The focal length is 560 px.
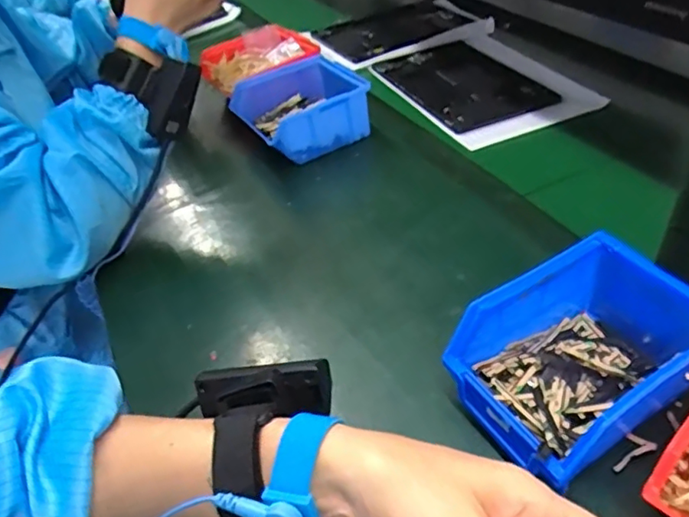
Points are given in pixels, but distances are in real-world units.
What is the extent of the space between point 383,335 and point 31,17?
0.605 m

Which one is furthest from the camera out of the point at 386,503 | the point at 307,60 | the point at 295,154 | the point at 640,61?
the point at 640,61

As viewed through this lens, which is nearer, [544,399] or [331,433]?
[331,433]

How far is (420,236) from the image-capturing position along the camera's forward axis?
0.519 metres

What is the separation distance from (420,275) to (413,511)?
11.10 inches

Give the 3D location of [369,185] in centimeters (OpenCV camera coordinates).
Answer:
(2.7, -7.6, 59.0)

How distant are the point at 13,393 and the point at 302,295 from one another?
0.770ft

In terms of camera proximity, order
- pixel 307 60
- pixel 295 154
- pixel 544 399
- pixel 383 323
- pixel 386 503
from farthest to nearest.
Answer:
pixel 307 60, pixel 295 154, pixel 383 323, pixel 544 399, pixel 386 503

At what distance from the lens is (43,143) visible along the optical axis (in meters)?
0.468

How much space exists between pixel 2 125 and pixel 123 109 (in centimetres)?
9.1

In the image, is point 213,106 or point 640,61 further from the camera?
point 640,61

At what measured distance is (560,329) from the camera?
1.300 feet

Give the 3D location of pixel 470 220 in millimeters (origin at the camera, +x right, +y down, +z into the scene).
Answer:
(119, -35, 524)

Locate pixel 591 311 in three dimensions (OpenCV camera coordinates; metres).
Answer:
(0.188, 0.040, 0.419)

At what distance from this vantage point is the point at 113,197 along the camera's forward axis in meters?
0.492

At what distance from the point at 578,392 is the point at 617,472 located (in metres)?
0.052

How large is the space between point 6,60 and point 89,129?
250mm

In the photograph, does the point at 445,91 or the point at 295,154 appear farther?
the point at 445,91

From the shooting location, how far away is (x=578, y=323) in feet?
1.318

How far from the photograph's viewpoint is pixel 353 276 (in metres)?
0.479

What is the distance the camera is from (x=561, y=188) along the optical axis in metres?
0.571

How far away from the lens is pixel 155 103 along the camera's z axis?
0.503 meters

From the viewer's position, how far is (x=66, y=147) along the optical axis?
1.541 ft
